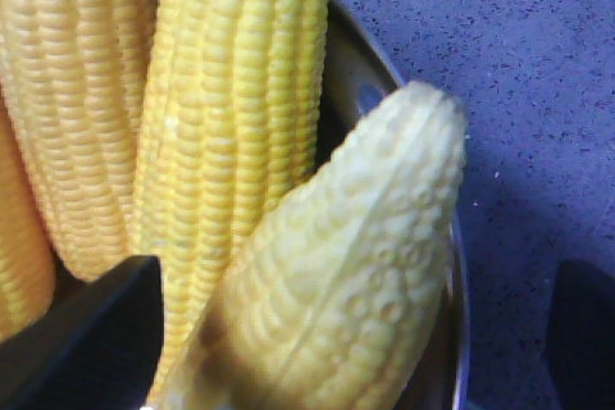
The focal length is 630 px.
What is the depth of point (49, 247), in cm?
21.7
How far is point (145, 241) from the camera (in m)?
0.18
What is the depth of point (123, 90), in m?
0.18
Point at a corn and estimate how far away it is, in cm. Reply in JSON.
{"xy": [236, 72], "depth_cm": 15.5}
